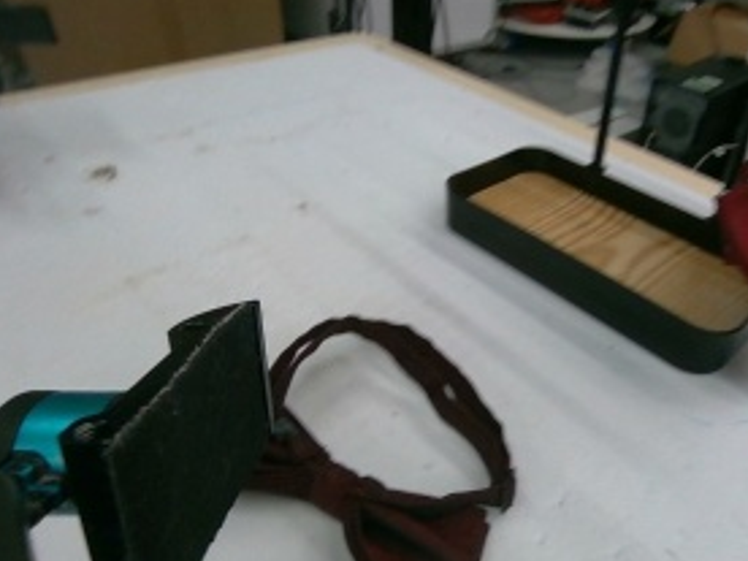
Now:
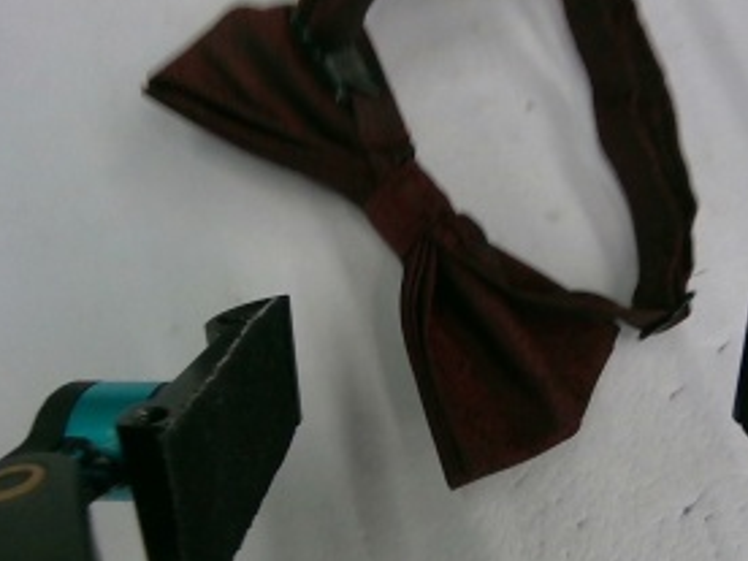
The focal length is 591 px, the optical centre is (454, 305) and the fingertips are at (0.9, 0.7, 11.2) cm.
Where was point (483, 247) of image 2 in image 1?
[384, 489]
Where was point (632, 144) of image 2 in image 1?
[455, 410]
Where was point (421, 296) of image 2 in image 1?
[353, 529]
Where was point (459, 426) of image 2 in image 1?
out of view
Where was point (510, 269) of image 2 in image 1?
[407, 498]
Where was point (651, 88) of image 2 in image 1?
[453, 378]
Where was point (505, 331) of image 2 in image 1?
[410, 529]
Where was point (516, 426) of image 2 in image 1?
out of view
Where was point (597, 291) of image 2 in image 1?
[464, 490]
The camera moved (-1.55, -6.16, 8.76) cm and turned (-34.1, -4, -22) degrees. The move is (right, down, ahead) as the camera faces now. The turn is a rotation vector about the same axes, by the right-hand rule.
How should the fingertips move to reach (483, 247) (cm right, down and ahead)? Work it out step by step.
Match in image 1: (384, 489)
Lens distortion: small
With the camera's turn undone = (384, 489) rotated by (34.1, 4, 22) degrees = (430, 103)
Disparity in y = 103 - 247 = -144 px
Pixels from centre = 103 - 305 = -202 px
Depth = (focal length * move down - pixels from centre * move ahead) / disparity = (591 * (-6.16) - (-202) * 8.76) / (-144) = (-3640.56 - (-1769.52)) / (-144) = -1871.04 / (-144) = 13.0 cm
Right of the camera = (x - centre x) * depth / focal length = (483 - 454) * 13.0 / 591 = 0.6 cm
Down from the camera = (y - centre y) * depth / focal length = (247 - 305) * 13.0 / 591 = -1.3 cm
From the fingertips = (right, down, depth) - fingertips = (0.6, -1.3, 13.0) - (0.9, 0.7, 11.2) = (-0.3, -2.0, 1.8) cm
Between the fingers? no
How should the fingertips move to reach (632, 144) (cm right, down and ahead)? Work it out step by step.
Match in image 1: (455, 410)
Lens distortion: small
With the camera's turn undone = (455, 410) rotated by (34.1, 4, 22) degrees = (528, 52)
Disparity in x = 528 - 632 = -104 px
Pixels from centre = 528 - 454 = 74 px
Depth = (focal length * move right - pixels from centre * move ahead) / disparity = (591 * (-1.55) - 74 * 8.76) / (-104) = (-916.05 - 648.24) / (-104) = -1564.29 / (-104) = 15.0 cm
Right of the camera = (x - centre x) * depth / focal length = (632 - 454) * 15.0 / 591 = 4.5 cm
Down from the camera = (y - centre y) * depth / focal length = (144 - 305) * 15.0 / 591 = -4.1 cm
From the fingertips = (right, down, depth) - fingertips = (4.5, -4.1, 15.0) - (0.9, 0.7, 11.2) = (3.6, -4.8, 3.8) cm
Between the fingers? no
